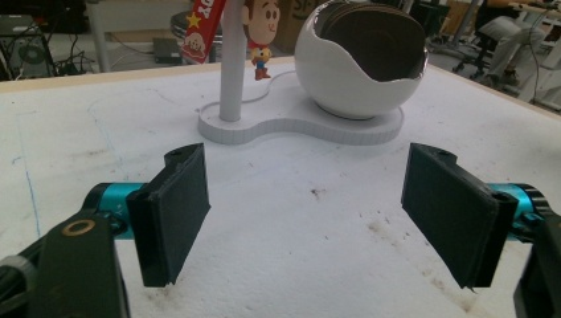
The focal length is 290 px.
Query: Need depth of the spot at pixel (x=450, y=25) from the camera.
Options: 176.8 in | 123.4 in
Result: 123.4 in
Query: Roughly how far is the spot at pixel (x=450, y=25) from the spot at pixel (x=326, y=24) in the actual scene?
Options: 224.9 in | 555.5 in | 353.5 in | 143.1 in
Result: 143.1 in
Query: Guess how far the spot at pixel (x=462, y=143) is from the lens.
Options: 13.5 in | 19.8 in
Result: 13.5 in
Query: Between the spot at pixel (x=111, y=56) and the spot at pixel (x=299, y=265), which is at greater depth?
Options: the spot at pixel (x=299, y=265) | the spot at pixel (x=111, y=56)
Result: the spot at pixel (x=111, y=56)
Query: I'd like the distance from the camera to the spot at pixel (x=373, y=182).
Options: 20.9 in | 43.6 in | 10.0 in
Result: 10.0 in
